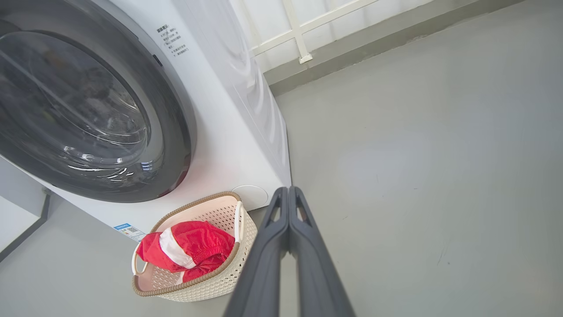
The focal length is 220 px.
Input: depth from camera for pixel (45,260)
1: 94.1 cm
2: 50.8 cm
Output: 1
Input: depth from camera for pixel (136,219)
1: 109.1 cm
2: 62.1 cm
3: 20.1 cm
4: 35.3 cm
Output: 2
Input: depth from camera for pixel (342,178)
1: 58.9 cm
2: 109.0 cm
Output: 1
